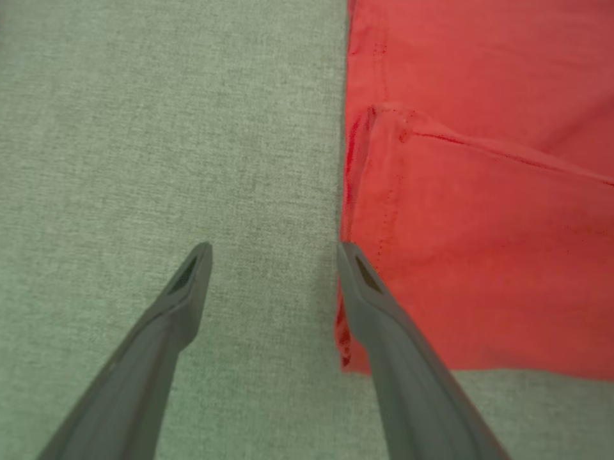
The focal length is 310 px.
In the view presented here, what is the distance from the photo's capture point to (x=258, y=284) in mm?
121

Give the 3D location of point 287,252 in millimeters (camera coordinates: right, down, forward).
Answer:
(-8, 9, 126)

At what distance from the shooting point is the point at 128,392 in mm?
55

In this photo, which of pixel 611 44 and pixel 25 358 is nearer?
pixel 25 358

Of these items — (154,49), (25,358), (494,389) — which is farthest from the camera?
(154,49)

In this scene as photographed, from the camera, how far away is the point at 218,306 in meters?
0.116

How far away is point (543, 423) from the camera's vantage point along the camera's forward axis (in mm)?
123

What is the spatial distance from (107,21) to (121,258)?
12.8 cm

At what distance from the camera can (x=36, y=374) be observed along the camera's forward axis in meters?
0.101

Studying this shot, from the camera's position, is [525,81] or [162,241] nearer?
[162,241]

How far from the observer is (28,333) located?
4.08 inches

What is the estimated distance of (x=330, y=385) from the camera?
115 millimetres

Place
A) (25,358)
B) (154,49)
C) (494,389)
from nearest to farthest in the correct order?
(25,358), (494,389), (154,49)

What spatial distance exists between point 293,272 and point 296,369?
36 millimetres

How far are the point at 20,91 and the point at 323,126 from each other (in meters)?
0.143

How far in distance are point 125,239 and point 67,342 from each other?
0.145 ft

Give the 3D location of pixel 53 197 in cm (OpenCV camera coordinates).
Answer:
(-10.5, -1.4, 11.9)

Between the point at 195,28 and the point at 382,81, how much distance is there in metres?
0.097

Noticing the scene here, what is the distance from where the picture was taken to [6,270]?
10.8cm

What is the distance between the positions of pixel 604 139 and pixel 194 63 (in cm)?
18.8

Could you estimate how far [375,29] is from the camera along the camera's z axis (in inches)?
6.34

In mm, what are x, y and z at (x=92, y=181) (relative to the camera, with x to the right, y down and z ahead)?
(-90, -21, 123)
